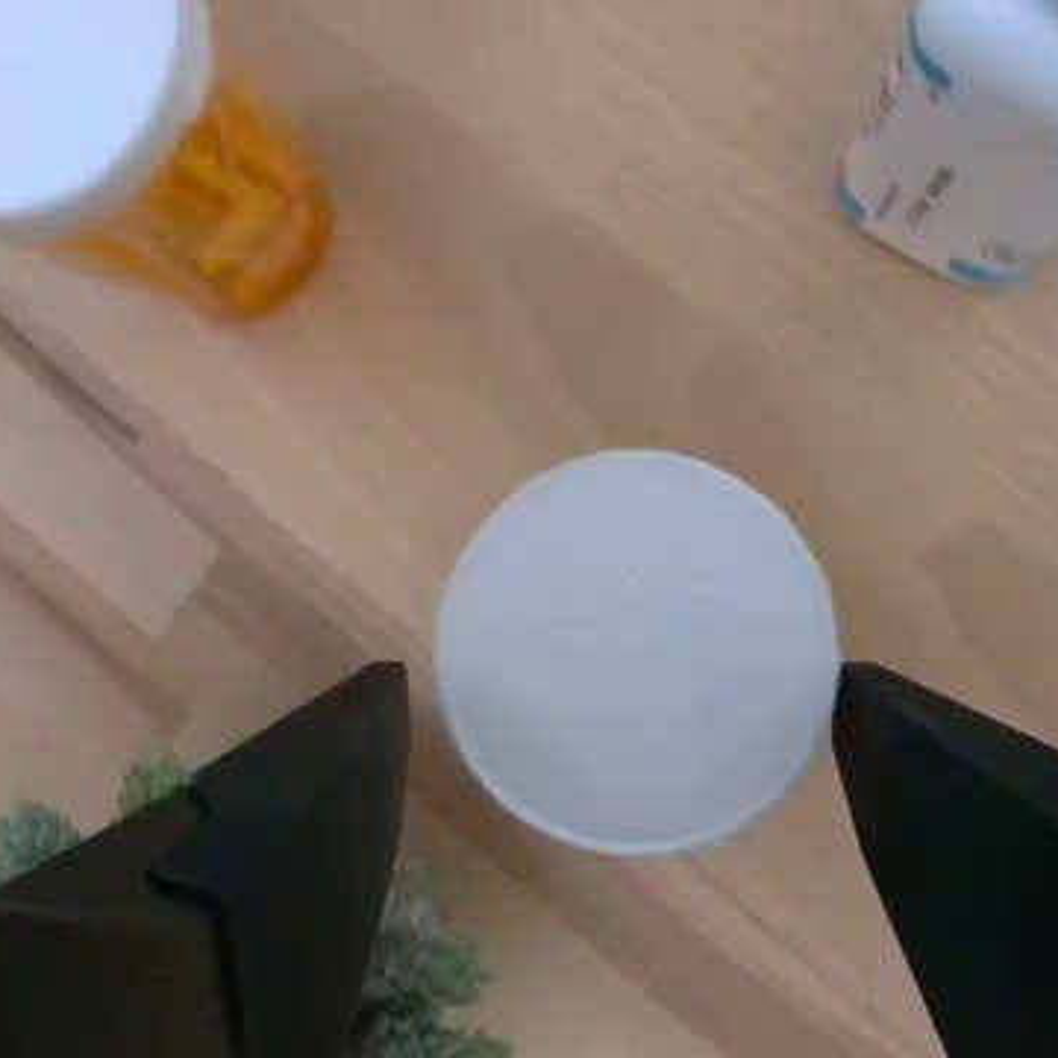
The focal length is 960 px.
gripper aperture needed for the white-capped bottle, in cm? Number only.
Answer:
4.4
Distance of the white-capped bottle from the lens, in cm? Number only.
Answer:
10.4
